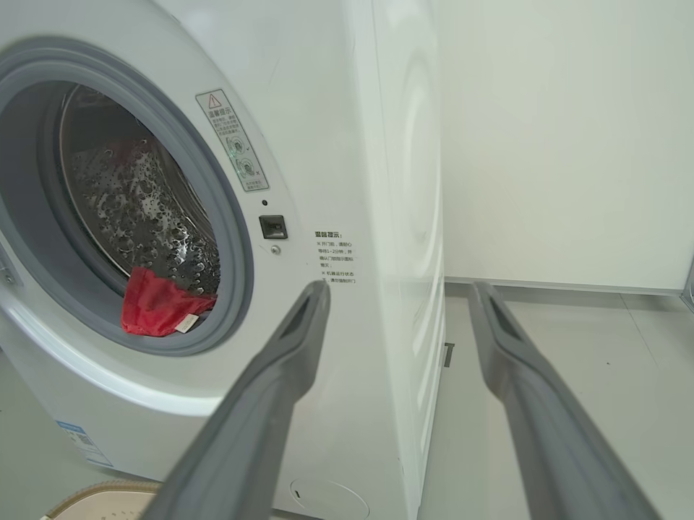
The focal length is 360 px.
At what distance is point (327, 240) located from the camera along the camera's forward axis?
0.277m

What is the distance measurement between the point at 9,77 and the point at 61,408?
1.534 ft

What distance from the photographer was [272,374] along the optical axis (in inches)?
2.89

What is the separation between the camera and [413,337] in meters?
0.411

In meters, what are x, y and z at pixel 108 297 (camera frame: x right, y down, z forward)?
(-0.307, 0.049, 0.484)

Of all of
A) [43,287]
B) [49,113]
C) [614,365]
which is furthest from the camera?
[614,365]

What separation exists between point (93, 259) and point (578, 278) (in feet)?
3.210

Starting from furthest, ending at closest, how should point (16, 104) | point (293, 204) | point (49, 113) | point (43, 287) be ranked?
1. point (43, 287)
2. point (49, 113)
3. point (16, 104)
4. point (293, 204)

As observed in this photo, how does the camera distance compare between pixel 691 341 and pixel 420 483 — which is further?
pixel 691 341

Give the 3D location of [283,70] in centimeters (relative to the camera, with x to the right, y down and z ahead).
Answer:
(-4.1, -12.2, 22.9)

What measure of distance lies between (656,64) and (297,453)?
2.891 feet

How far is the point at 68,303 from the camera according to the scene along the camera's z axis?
0.454 metres

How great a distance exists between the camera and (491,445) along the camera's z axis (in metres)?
0.577

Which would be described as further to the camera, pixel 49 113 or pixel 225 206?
pixel 49 113

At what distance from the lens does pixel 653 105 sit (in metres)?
0.610

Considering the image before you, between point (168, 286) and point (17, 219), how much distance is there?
180 millimetres

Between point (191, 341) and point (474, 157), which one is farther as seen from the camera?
point (474, 157)

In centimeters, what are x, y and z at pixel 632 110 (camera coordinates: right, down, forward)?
(56.2, -29.7, 62.7)

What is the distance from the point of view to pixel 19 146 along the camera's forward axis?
0.399 metres

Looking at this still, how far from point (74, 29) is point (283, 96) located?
184mm

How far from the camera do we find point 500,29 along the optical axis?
644mm

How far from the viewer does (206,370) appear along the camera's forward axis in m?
0.434

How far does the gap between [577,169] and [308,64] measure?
722 mm
